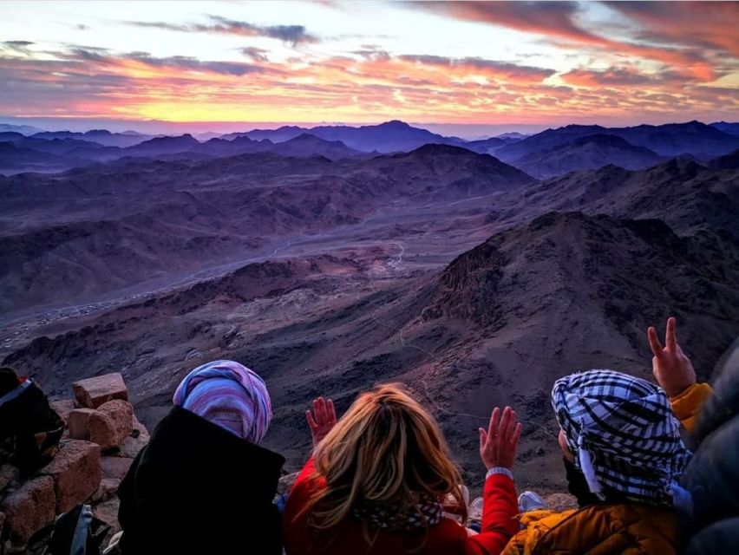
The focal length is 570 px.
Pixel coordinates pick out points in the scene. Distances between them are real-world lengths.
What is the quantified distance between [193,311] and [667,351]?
2272cm

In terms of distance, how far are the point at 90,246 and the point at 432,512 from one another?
41.7 meters

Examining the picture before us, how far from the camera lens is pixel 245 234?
47.8m

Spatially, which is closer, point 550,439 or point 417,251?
point 550,439

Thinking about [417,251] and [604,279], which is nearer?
[604,279]

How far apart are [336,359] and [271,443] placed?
3.88m

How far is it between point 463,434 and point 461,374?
1.49 m

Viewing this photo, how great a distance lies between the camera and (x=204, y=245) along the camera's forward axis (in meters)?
42.8

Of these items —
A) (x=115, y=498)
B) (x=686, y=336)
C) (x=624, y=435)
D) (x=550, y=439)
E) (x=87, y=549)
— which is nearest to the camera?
(x=624, y=435)

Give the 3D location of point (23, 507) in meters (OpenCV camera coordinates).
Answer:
(-2.18, 1.45, 3.57)

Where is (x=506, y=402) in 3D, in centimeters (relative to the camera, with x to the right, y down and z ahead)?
(225, 206, 931)

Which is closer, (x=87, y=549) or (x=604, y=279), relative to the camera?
(x=87, y=549)

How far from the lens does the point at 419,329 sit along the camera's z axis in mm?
13422

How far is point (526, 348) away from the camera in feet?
34.2

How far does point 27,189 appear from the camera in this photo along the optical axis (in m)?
64.6

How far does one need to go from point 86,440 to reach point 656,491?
4653 millimetres

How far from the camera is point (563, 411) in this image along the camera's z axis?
76.9 inches

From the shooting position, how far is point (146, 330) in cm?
2150

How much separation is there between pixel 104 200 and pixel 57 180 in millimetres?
10974

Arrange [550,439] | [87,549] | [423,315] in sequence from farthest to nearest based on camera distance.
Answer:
[423,315]
[550,439]
[87,549]

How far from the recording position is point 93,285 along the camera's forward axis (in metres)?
35.3

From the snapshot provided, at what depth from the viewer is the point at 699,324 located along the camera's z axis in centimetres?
1261

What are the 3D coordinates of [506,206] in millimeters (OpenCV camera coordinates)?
(11889, -6152, 49281)
